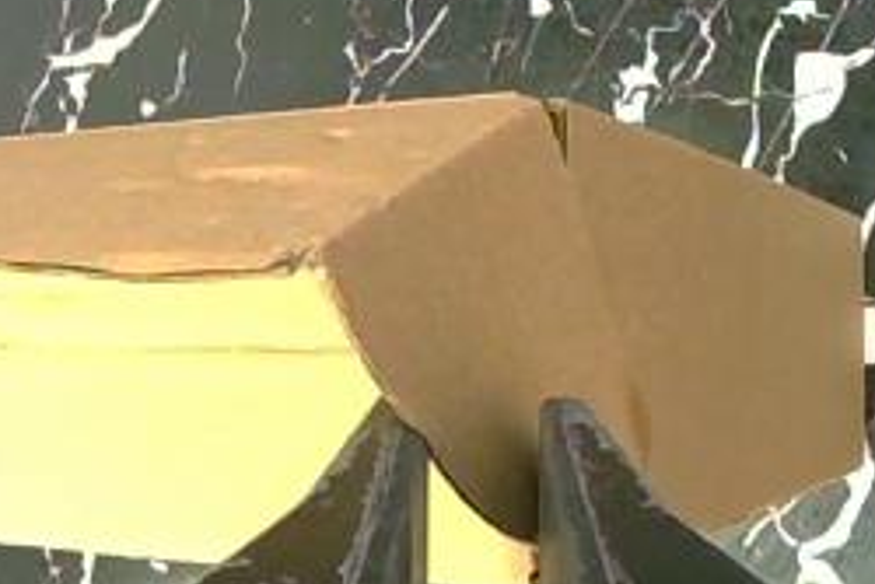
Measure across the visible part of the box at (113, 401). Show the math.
Actual size ~ 6.1 cm
Opposite edges: (108, 131), (116, 551)
Size in pixels = sqrt((116 - 108)**2 + (551 - 131)**2) = 420 px
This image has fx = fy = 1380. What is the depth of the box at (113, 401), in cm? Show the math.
Depth = focal length * actual size / size in pixels = 1380 * 6.1 / 420 = 20.0 cm
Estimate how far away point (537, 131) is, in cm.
16.3
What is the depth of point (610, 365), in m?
0.18
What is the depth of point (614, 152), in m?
0.18
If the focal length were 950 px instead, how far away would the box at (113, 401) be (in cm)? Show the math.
Depth = focal length * actual size / size in pixels = 950 * 6.1 / 420 = 13.8 cm
